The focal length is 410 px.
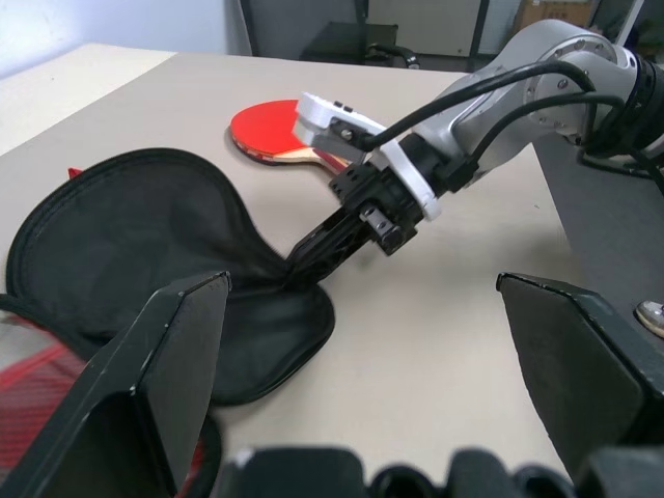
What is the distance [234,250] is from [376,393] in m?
0.149

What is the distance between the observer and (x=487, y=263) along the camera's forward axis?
327 millimetres

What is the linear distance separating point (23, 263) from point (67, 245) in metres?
0.029

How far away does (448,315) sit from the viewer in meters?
0.288

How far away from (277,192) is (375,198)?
184 millimetres

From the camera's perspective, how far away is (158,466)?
0.063m

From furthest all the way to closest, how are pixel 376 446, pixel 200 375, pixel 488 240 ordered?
1. pixel 488 240
2. pixel 376 446
3. pixel 200 375

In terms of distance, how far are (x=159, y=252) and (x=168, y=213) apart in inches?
1.44

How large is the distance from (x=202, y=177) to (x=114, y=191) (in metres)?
0.069

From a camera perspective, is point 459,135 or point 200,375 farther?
point 459,135

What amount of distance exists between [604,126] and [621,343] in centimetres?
25.0

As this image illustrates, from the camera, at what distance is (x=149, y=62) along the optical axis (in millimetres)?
724

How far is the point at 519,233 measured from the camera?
1.170ft

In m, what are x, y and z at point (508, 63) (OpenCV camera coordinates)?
(0.109, -0.115, 0.250)

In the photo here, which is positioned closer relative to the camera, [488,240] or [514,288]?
[514,288]

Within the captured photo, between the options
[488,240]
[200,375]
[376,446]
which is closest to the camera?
[200,375]

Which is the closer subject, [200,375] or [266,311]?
[200,375]

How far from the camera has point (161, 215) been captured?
324mm

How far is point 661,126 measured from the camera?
25.3cm

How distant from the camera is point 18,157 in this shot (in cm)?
46.0

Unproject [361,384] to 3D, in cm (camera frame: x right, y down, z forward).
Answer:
(1.8, 8.4, 25.3)

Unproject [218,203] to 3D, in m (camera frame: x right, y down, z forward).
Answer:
(-0.093, -0.037, 0.335)

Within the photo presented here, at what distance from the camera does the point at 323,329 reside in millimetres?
278
